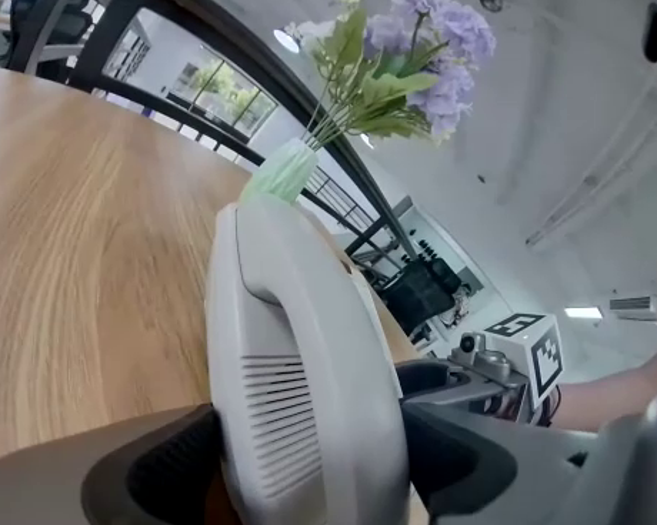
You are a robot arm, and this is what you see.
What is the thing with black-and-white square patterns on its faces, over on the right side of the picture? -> A white cube with printed markers
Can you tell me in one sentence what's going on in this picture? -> A gripper is around a white, telephone-like object with a curved handle and slotted vents, beside a wooden tabletop in a bright room with a bunch of flowers behind it.
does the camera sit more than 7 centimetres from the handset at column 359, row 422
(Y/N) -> N
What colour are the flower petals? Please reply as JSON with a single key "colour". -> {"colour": "light purple"}
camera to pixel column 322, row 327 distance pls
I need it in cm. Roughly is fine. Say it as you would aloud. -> Six centimetres
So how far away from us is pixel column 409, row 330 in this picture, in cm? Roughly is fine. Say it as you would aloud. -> One hundred seventy-five centimetres
